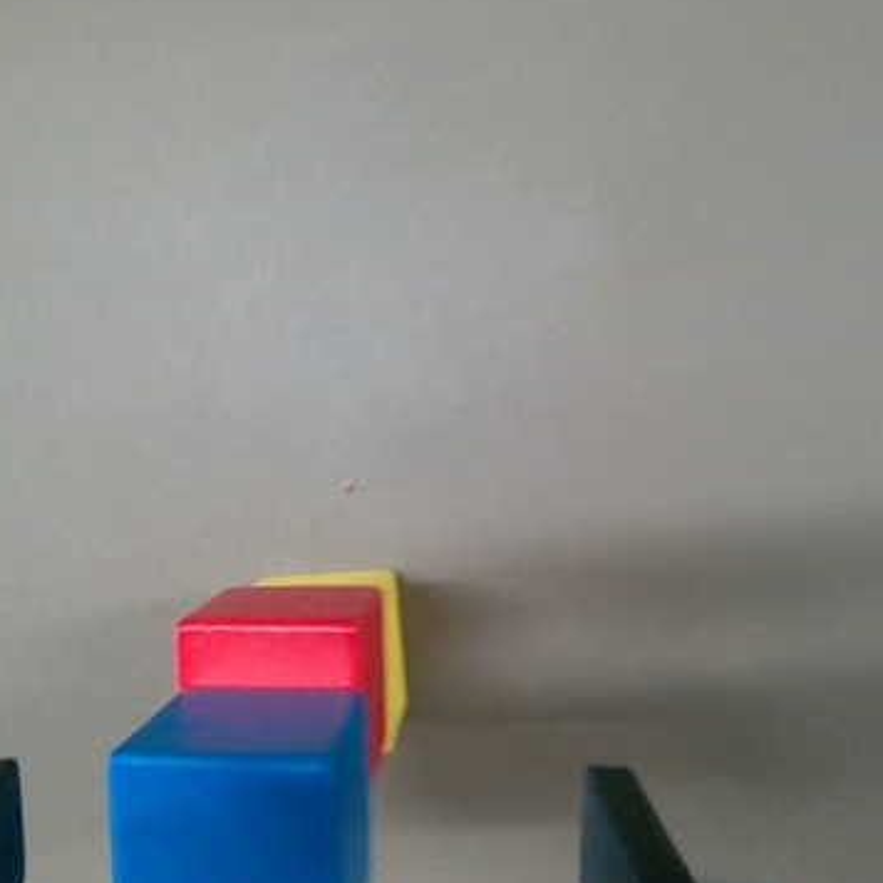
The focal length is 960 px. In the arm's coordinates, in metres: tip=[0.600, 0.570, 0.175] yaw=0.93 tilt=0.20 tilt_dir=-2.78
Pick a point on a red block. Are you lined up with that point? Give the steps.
Red block: at (306, 638)
Spot straight below the gripper: (427, 607)
Gap right in the image ≈ -0.019 m
Gap up in the image ≈ 0.010 m (measured in the arm's xy plane; from this camera angle, the point appears below the landing spot)
Image right, in the arm's axes = (cos(yaw), sin(yaw)) = (cos(0.93), sin(0.93)) = (0.598, 0.802)
Image up, in the arm's axes = (-sin(yaw), cos(yaw)) = (-0.802, 0.598)
Move = gap right × image right + gap up × image up = -0.019 × (0.598, 0.802) + 0.010 × (-0.802, 0.598) = (-0.019, -0.009) m
Target = tip + move = (0.600, 0.570) + (-0.019, -0.009) = (0.581, 0.561) m
Distance to move = √((-0.019)² + (-0.009)²) = 0.021 m
Lined up (within 0.02 m)? 0.021 ≥ 0.02, so no
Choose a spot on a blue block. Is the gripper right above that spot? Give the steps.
Blue block: at (239, 792)
Spot straight below the gripper: (427, 607)
Gap right in the image ≈ -0.023 m
Gap up in the image ≈ -0.012 m
Image right, in the arm's axes = (cos(yaw), sin(yaw)) = (cos(0.93), sin(0.93)) = (0.598, 0.802)
Image up, in the arm's axes = (-sin(yaw), cos(yaw)) = (-0.802, 0.598)
Move = gap right × image right + gap up × image up = -0.023 × (0.598, 0.802) + (-0.012) × (-0.802, 0.598) = (-0.004, -0.026) m
Target = tip + move = (0.600, 0.570) + (-0.004, -0.026) = (0.596, 0.544) m
Distance to move = √((-0.004)² + (-0.026)²) = 0.026 m
Lined up (within 0.02 m)? 0.026 ≥ 0.02, so no
